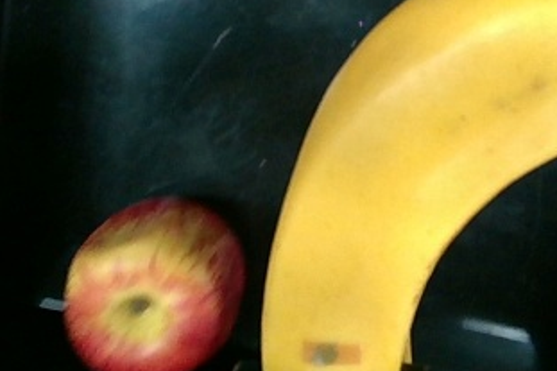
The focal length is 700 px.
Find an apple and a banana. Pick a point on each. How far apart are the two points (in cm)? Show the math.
Apple: at (156, 282), depth: about 26.8 cm
Banana: at (531, 51), depth: about 11.4 cm
Difference across the image: about 12.7 cm
Depth difference = 26.8 - 11.4 = 15.4 cm
Distance = sqrt(difference across the image^2 + depth difference^2) = sqrt(12.7^2 + 15.4^2) = 20.0 cm
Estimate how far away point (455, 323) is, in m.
0.341
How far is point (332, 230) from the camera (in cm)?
12.8
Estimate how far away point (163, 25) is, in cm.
31.3
